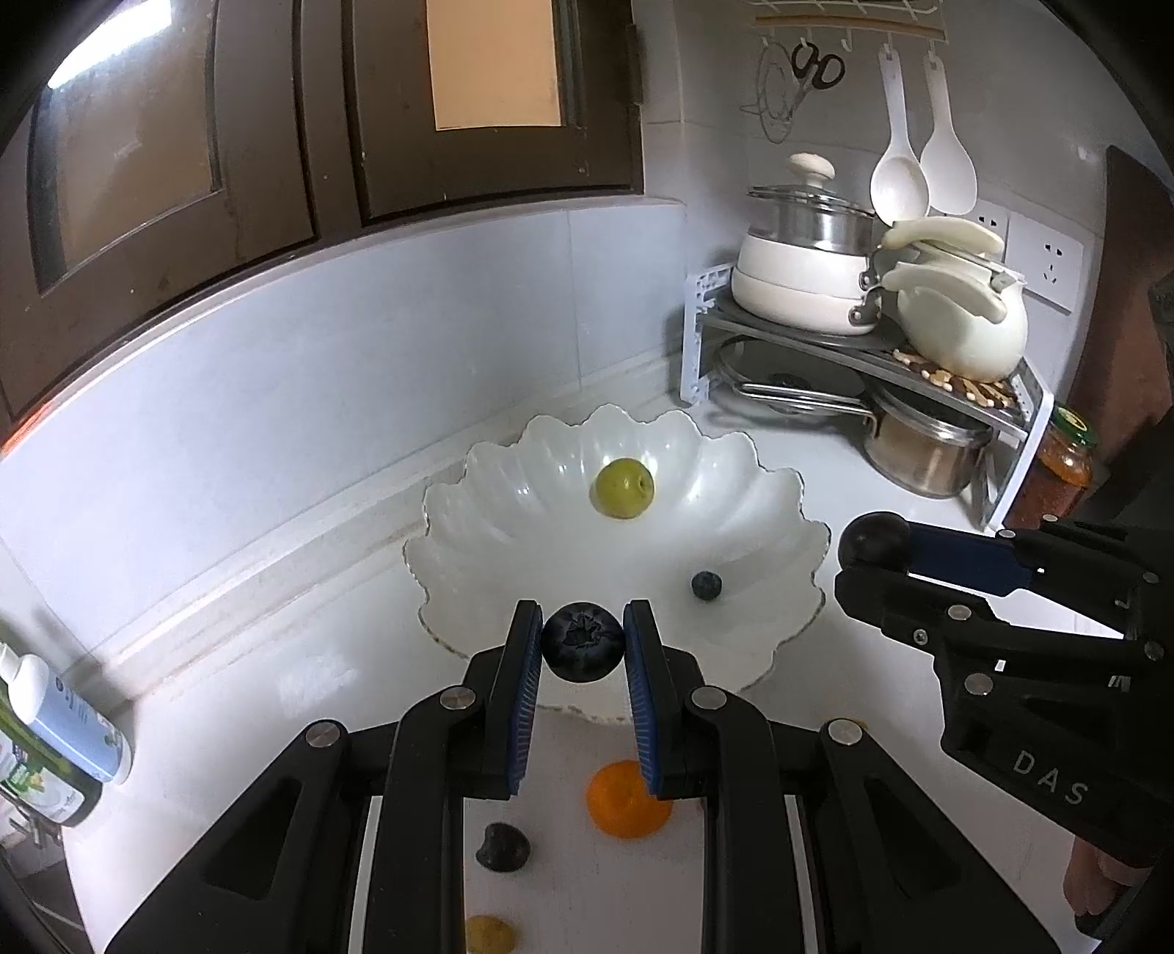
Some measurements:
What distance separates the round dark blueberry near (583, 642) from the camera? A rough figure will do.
4in

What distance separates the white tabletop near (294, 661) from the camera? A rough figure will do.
11in

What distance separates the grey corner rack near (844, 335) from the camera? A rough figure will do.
15in

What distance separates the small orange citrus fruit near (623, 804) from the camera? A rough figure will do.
7in

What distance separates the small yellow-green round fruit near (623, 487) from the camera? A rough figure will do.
14in

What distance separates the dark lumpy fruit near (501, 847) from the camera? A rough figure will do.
7in

